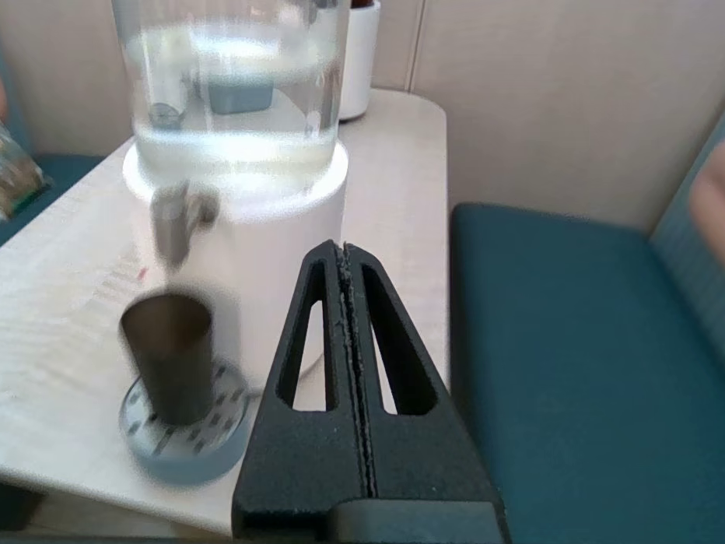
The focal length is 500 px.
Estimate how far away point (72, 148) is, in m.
1.68
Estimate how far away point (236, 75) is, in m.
0.35
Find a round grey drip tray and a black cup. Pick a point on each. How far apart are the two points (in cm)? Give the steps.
Round grey drip tray: at (188, 454), depth ≈ 44.7 cm
Black cup: at (164, 325), depth ≈ 45.2 cm
Gap in the image plane ≈ 11.7 cm
Depth gap = 45.2 − 44.7 = 0.5 cm
Total distance = √(gap in the image plane² + depth gap²) = √(11.7² + 0.5²) = 11.7 cm
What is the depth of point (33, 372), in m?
0.57
